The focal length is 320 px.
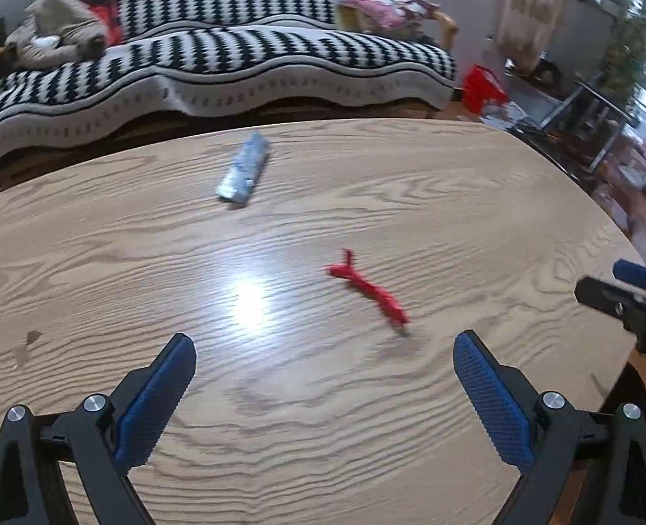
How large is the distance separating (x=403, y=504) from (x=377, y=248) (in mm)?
227

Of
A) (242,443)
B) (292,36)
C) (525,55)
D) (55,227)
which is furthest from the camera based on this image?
(525,55)

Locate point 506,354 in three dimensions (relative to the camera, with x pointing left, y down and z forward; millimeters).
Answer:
(-162, 83, 243)

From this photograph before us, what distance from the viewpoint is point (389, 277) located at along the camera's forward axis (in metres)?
0.288

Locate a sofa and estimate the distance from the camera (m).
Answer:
(215, 46), 0.705 m

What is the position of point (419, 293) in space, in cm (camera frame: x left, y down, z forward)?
(-8.7, 2.8, 27.9)

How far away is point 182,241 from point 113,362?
0.434 feet

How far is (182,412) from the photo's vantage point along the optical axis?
0.186m

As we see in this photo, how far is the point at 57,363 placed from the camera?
18.1 centimetres

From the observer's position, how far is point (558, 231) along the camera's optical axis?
381 millimetres

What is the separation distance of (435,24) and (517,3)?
131.3cm

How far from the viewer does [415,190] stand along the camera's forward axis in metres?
0.383

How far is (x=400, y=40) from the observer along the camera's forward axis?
38.67 inches

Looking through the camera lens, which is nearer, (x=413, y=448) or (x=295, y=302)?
(x=413, y=448)

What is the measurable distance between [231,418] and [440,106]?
1.232 metres

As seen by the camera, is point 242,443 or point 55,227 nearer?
point 242,443

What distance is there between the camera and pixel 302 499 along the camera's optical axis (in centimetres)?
16.0

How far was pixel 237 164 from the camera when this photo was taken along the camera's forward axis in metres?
0.332
